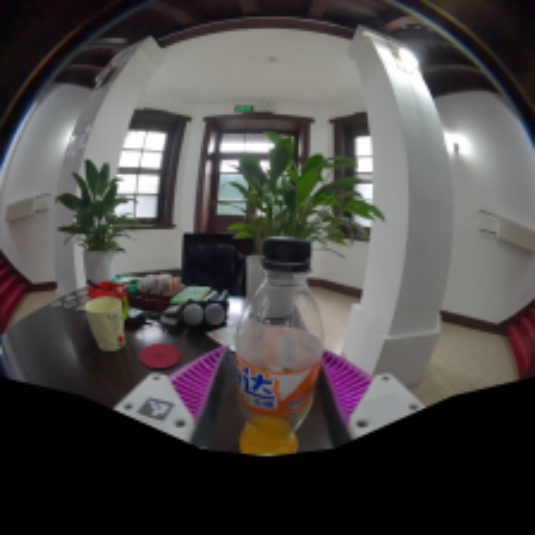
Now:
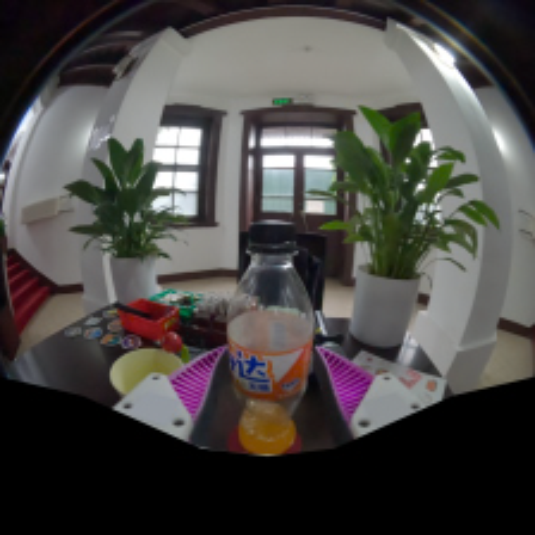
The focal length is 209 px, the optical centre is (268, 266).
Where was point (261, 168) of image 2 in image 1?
[218, 173]
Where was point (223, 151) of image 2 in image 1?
[184, 156]
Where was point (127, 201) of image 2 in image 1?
[97, 208]
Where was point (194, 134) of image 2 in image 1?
[159, 139]
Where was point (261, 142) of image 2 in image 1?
[220, 147]
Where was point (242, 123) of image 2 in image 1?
[204, 128]
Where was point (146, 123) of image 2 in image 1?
[117, 131]
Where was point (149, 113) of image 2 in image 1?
[120, 121]
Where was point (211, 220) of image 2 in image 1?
[168, 223]
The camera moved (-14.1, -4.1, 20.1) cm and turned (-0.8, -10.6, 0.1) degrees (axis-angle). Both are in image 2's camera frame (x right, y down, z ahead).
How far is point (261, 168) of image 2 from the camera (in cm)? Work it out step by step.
In image 1: (218, 173)
Lens distortion: too large to triangulate
Depth ≈ 340.1 cm
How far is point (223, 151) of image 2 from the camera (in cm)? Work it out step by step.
In image 1: (184, 156)
Lens distortion: too large to triangulate
Depth ≈ 312.7 cm
